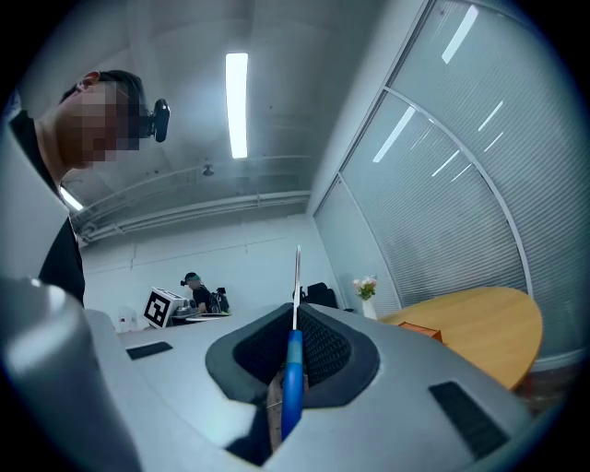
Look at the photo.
- What's the depth of the spot at (208, 158) in this frame? A rough figure will do. Answer in a sentence.
- The range from the camera to the spot at (208, 158) is 2.2 m.
- Which would the camera see as farther away: the spot at (355, 253) or the spot at (315, 248)? Answer in a sentence.
- Between the spot at (355, 253) and the spot at (315, 248), the one lying at greater depth is the spot at (315, 248).
- Camera-to-spot at (274, 153) range? A rough figure will do. Answer in a sentence.
- Looking through the camera, the spot at (274, 153) is about 2.5 m away.
